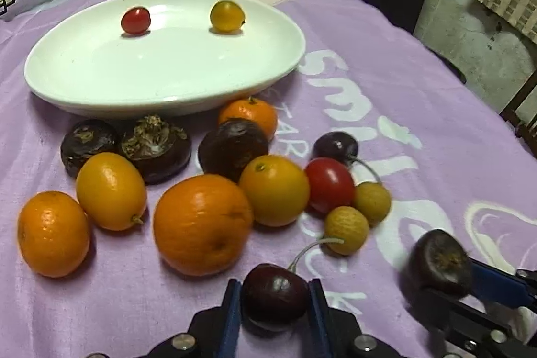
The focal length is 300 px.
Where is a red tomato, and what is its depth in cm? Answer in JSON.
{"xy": [135, 21], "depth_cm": 22.5}
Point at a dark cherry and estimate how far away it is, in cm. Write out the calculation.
Position in the image: (274, 296)
Edges: (242, 284), (304, 312)
Apparent size = √((304 - 242)² + (312 - 284)²) = 68 px
True size ≈ 2.6 cm
Depth = focal length × true size / apparent size = 300 × 2.6 / 68 = 11.5 cm
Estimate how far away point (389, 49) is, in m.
0.33
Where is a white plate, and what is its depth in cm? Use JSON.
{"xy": [87, 69], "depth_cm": 20.3}
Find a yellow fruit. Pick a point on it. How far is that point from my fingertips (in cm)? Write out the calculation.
Where the fingertips would meet: at (272, 288), depth ≈ 13.1 cm
Yellow fruit: at (345, 224), depth ≈ 14.4 cm
Ahead = object depth - fingertip depth = 14.4 - 13.1 = 1.3 cm
Right of the fingertips ≈ 3.7 cm
Down from the fingertips ≈ -2.8 cm
Total distance = √(ahead² + right² + down²) = √(1.3² + 3.7² + (-2.8)²) = 4.8 cm
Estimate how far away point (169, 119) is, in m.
0.16
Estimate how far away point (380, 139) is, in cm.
21.7
